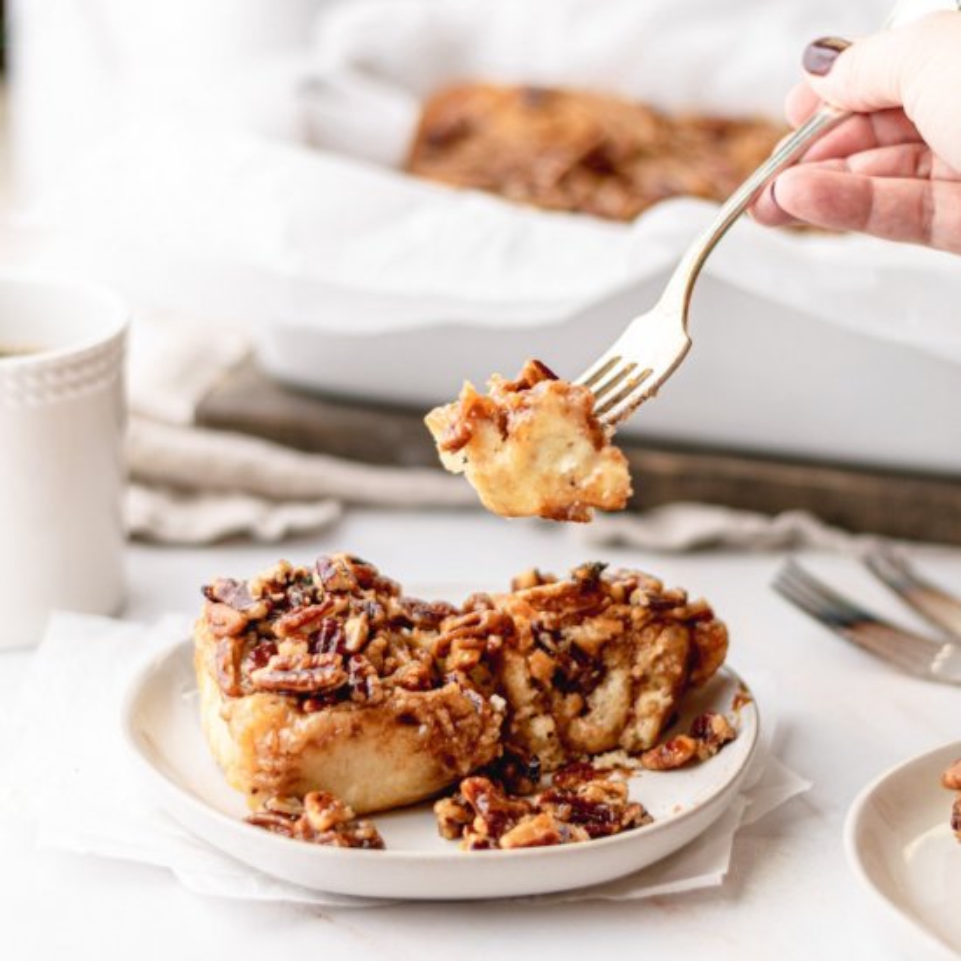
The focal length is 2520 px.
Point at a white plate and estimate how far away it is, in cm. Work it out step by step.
Position in the image: (416, 827)
Edge pixels: (149, 785), (705, 827)
Size in the image = √((705 - 149)² + (827 - 785)²) = 558 px
True size ≈ 14.0 cm
Distance = focal length × true size / size in the image = 2520 × 14.0 / 558 = 63.2 cm
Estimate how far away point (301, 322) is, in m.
0.911
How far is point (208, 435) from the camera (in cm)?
92.3
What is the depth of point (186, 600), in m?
0.848
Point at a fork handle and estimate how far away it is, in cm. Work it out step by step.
Position in the image: (745, 201)
Edge pixels: (663, 299), (830, 105)
Size in the image = √((830 - 663)² + (299 - 105)²) = 256 px
True size ≈ 7.1 cm
Distance = focal length × true size / size in the image = 2520 × 7.1 / 256 = 69.9 cm
